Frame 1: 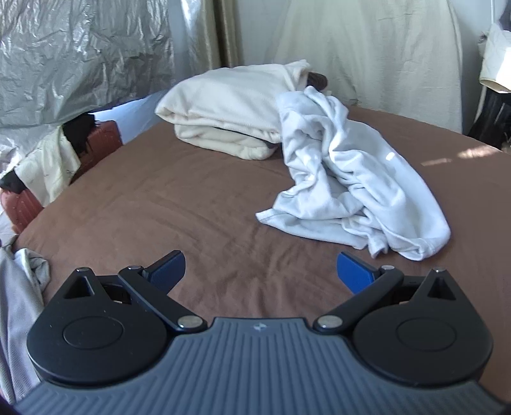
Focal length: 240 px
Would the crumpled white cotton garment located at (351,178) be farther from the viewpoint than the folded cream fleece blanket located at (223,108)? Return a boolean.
False
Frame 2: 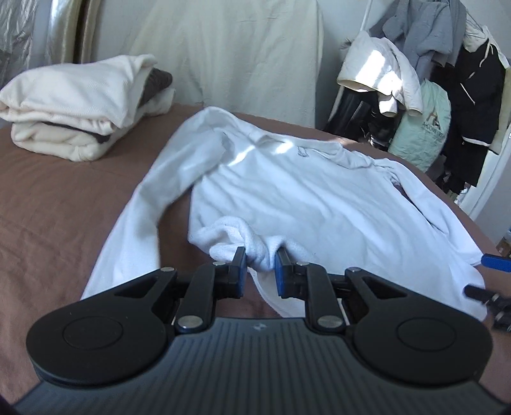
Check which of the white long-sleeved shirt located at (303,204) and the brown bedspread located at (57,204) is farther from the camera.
The white long-sleeved shirt is the farther one.
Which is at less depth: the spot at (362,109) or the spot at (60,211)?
Pretty sure it's the spot at (60,211).
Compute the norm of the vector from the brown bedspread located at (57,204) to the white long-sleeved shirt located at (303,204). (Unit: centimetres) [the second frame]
About 34.4cm apart.
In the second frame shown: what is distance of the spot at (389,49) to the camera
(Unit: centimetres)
Approximately 80.0cm.
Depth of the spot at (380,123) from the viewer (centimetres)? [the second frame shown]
Around 103.0cm.
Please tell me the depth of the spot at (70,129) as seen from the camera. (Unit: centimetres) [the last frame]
That's 26.7cm.
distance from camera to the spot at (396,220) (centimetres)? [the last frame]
39.4cm or so.
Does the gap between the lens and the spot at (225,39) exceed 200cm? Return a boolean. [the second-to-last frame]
False
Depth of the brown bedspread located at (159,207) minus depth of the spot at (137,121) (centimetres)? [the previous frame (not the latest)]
-57.6cm, approximately.
